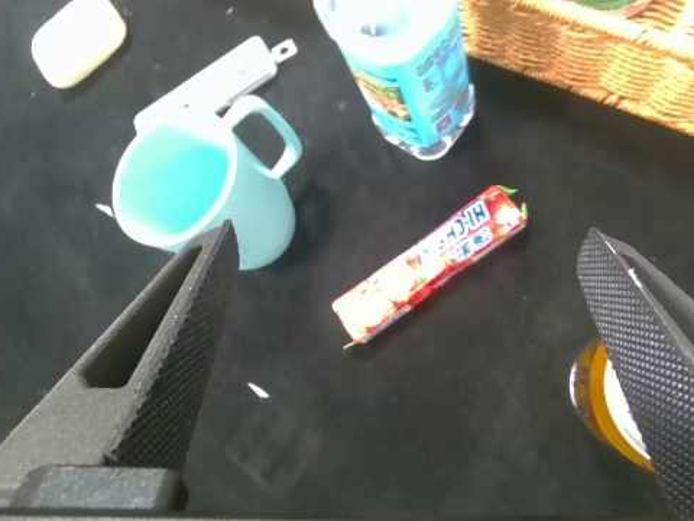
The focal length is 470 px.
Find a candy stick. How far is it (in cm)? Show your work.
Position in the image: (430, 264)
Endpoints: (343, 325), (514, 202)
Span in pixels = √((514 - 343)² + (325 - 202)²) = 211 px
Actual span ≈ 12.8 cm
Depth = focal length · actual span / span in pixels = 470 · 12.8 / 211 = 28.5 cm
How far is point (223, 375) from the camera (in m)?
0.32
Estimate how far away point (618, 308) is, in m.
0.10
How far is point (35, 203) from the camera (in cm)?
41.2
